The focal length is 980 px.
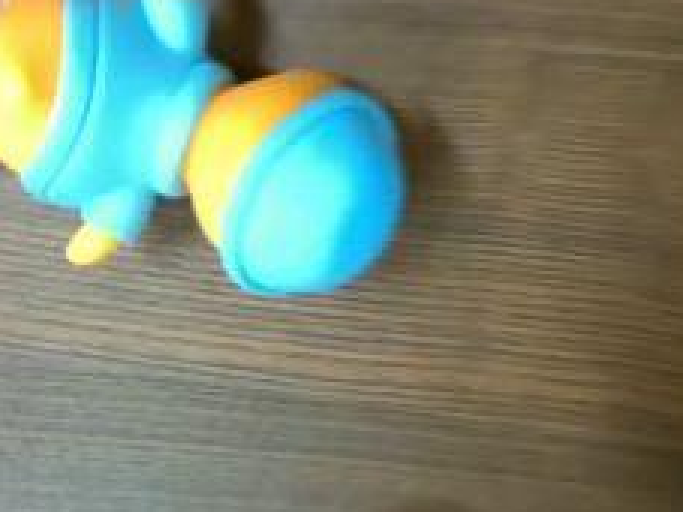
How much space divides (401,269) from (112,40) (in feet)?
0.304

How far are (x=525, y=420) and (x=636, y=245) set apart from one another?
0.191ft

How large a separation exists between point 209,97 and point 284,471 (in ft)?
0.359

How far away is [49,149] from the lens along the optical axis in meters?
0.234

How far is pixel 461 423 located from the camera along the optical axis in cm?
27.5

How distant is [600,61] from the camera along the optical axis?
0.835 feet

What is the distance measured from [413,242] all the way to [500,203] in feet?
0.086

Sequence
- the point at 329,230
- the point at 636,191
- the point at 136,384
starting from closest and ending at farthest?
the point at 329,230 → the point at 636,191 → the point at 136,384

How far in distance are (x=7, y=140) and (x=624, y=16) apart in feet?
0.503

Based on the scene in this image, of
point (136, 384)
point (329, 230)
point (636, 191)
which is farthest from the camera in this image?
point (136, 384)

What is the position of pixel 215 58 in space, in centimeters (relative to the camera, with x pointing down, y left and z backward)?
(-5.1, 3.2, -27.0)

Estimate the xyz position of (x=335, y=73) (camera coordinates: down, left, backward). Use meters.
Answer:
(-0.047, 0.001, -0.266)

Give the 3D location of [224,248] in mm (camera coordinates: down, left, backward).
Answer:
(-1, 26, -230)

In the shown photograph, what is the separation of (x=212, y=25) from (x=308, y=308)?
0.079 metres

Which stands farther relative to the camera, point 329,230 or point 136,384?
point 136,384

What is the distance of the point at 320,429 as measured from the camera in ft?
0.925

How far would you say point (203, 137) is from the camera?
23.8 cm

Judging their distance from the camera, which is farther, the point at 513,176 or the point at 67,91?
the point at 513,176

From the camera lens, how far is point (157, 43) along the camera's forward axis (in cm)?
24.0

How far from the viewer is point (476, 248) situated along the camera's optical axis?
26.7 centimetres

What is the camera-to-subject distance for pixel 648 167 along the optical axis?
25.6cm

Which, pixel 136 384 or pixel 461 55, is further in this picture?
pixel 136 384

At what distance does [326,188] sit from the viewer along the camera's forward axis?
225 millimetres
